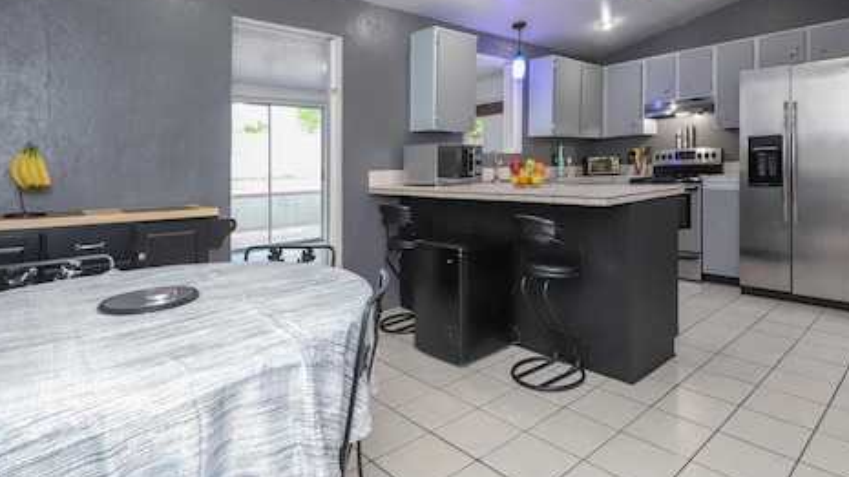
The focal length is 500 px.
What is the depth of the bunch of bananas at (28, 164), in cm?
252.1
